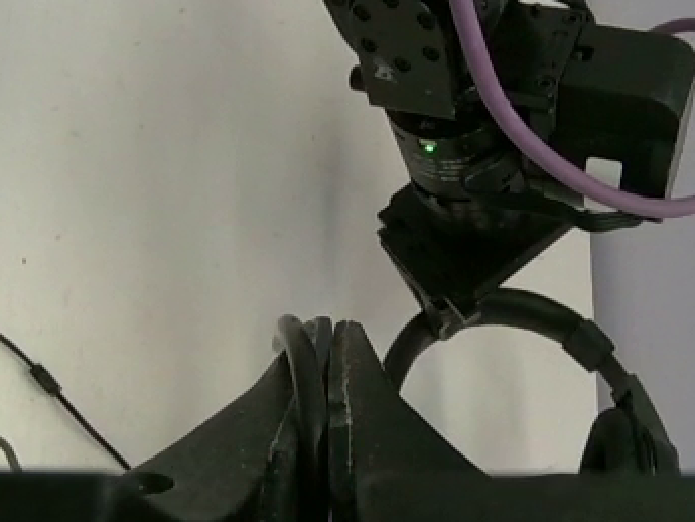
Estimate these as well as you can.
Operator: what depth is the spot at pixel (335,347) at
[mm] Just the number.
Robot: 129
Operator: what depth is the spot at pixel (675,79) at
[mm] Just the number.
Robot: 279
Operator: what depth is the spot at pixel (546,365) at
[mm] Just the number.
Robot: 698
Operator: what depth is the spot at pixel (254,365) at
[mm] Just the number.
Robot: 538
